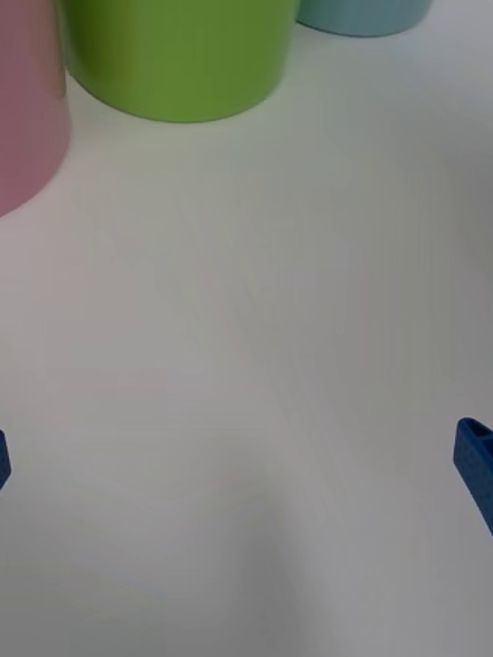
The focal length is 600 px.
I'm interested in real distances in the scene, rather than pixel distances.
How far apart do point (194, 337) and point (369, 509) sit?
10.7 cm

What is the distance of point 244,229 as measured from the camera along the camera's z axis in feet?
1.053

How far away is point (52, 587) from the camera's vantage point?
223 mm

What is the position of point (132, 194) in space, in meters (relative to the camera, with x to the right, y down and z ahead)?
(-0.064, -0.075, 0.327)

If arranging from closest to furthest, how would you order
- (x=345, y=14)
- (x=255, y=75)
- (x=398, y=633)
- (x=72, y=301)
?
1. (x=398, y=633)
2. (x=72, y=301)
3. (x=255, y=75)
4. (x=345, y=14)

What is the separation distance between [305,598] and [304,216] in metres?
0.190

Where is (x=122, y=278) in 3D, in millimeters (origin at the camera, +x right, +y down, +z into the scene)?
(-63, -26, 298)

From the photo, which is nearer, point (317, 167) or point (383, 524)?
point (383, 524)

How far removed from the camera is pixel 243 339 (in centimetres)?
28.5

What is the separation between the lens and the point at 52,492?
241mm

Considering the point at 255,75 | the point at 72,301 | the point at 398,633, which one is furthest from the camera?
the point at 255,75

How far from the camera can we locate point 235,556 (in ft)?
0.778

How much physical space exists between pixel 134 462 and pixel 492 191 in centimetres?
25.9

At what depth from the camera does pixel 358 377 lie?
0.281m

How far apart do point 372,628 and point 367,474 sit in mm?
57

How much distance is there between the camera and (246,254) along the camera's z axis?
0.312 meters

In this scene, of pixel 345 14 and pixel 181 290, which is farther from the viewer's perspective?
pixel 345 14

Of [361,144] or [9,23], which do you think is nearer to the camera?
[9,23]

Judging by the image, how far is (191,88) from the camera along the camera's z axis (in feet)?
1.100

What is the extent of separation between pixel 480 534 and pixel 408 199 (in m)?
0.184

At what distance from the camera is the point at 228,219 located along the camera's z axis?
324 millimetres

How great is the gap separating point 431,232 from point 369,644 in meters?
0.206

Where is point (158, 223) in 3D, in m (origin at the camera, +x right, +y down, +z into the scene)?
(-0.048, -0.057, 0.318)
